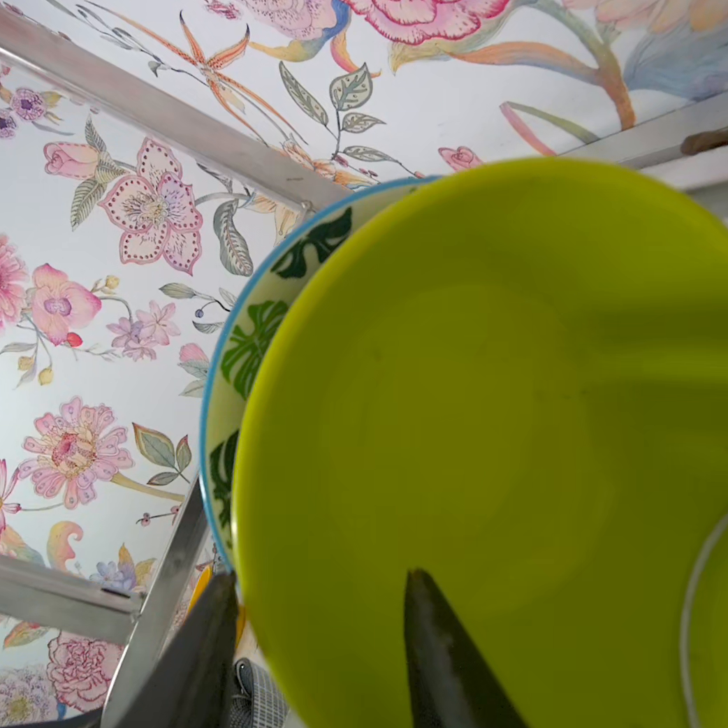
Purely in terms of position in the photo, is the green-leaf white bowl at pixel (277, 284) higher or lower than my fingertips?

higher

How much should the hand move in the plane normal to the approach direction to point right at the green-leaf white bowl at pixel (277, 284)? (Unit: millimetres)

left 8 mm, up 44 mm

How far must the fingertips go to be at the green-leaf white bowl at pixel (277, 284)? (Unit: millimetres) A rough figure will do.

67 mm

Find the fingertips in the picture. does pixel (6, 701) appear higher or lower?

lower

